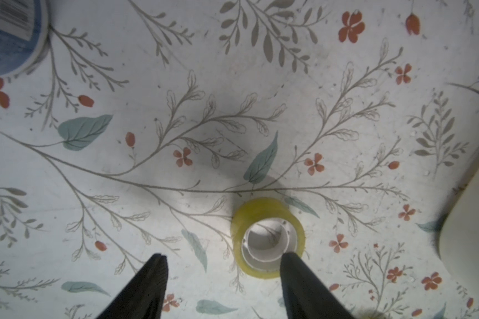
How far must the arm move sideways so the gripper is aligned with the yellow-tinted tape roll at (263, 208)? 3 cm to the right, roughly.
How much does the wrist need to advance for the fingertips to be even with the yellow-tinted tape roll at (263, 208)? 3 cm from the fingertips.
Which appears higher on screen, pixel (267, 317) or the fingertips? In the photo, the fingertips appear higher than pixel (267, 317).
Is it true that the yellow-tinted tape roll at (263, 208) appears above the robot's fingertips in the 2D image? Yes.
